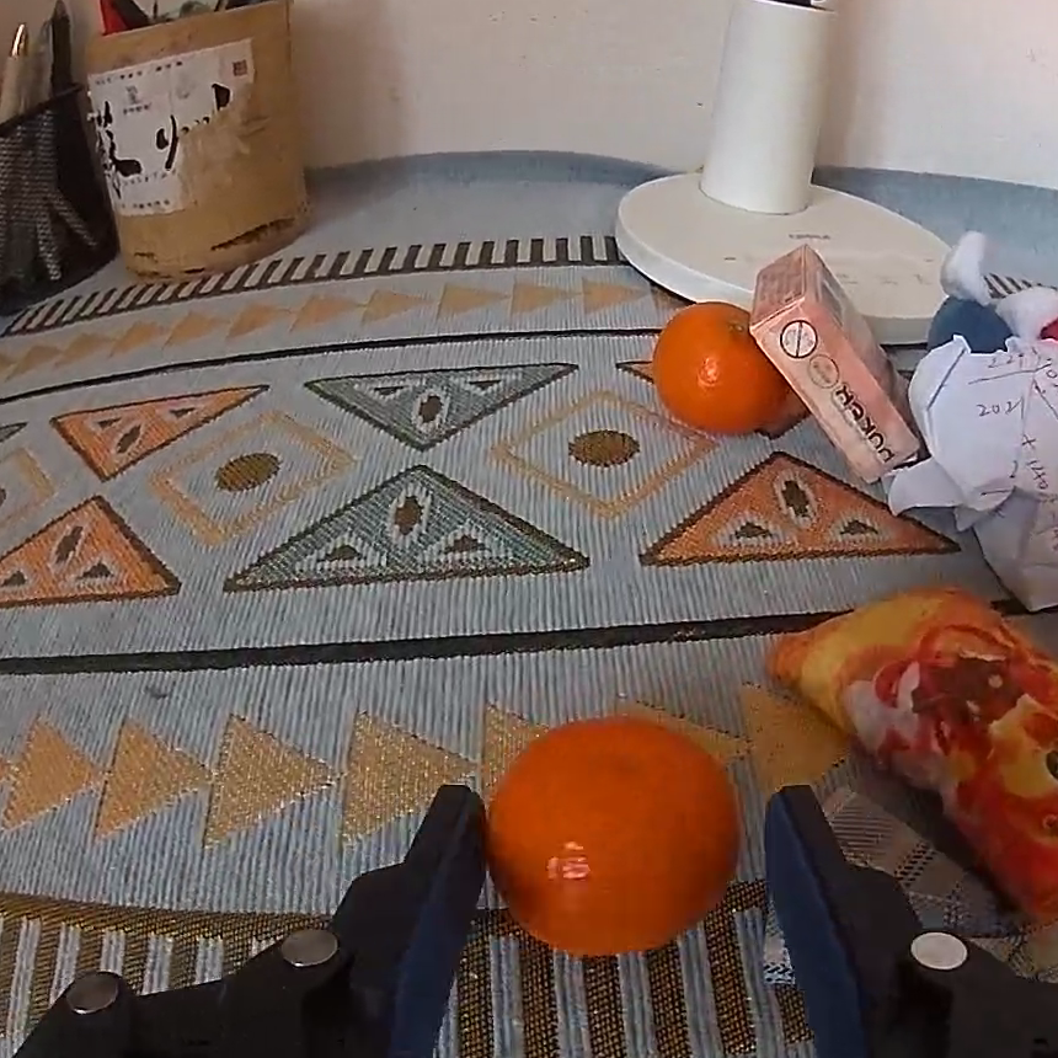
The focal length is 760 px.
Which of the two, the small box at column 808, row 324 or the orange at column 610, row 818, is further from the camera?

The small box is farther.

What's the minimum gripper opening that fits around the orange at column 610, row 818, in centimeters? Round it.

Maybe 4 centimeters.

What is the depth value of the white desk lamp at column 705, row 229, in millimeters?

I'd say 277 millimeters.

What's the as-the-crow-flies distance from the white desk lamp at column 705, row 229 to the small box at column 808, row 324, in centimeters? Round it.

Looks like 14 centimeters.

